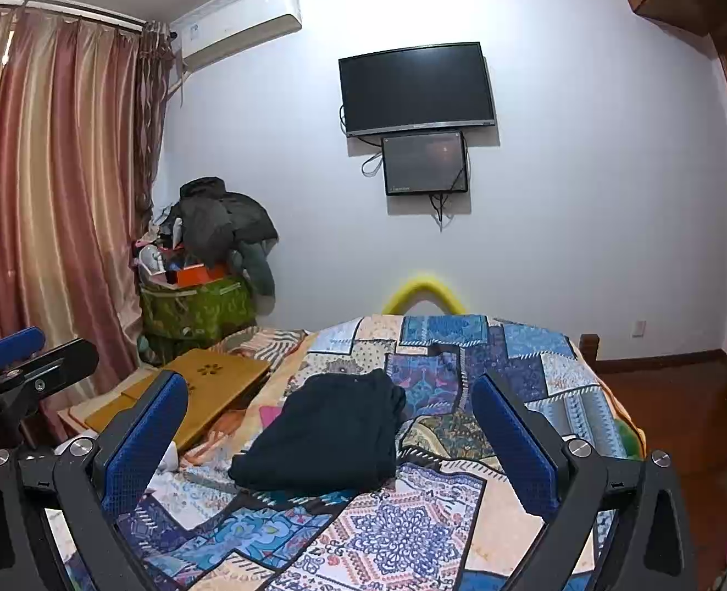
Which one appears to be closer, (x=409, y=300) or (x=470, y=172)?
(x=470, y=172)

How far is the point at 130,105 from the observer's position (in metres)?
1.535

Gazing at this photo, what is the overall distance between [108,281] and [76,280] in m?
0.240

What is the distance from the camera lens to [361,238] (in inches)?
68.69

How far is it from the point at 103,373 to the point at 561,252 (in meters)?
2.417

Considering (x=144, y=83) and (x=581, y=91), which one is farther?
(x=144, y=83)

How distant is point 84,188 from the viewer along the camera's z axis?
1.283 metres

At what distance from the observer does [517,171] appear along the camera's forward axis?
142.6 centimetres

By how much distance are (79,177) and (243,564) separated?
75.17 inches

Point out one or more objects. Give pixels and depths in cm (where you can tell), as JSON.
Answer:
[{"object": "patchwork bedspread", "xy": [393, 528], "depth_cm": 34.9}, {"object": "curtains", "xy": [20, 192]}, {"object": "wooden lap tray", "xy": [206, 385], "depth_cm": 86.7}]

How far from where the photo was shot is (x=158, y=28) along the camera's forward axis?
1.463 metres

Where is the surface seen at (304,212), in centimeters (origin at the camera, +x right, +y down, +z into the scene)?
(-31.6, -45.1, 179.3)

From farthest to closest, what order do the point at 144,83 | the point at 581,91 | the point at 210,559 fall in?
1. the point at 144,83
2. the point at 581,91
3. the point at 210,559

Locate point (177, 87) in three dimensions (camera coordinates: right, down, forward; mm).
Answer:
(-1251, -1440, 1770)

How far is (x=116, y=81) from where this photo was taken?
1393 mm

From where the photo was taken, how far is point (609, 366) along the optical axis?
4.917ft

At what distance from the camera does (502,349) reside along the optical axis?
0.820 m

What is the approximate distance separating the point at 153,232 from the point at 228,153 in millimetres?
685
